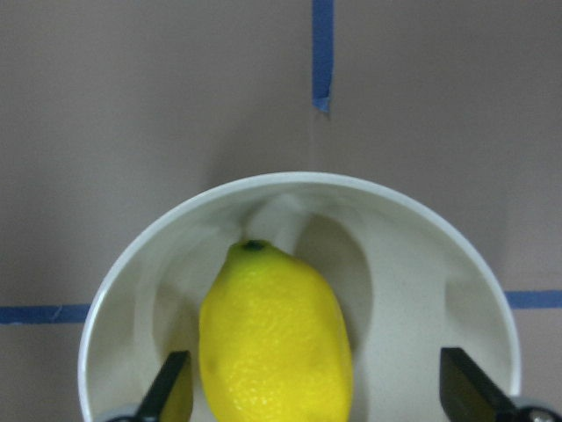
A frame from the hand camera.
quick check: the lemon located at (276, 355) left or right of the tool tip -> left
What is the depth value of the lemon located at (276, 355) in mm? -> 148
Compute the up-down displacement of the lemon located at (276, 355) from the gripper's pointing axis in the end effector's frame. Report lengths in mm. -> up 6
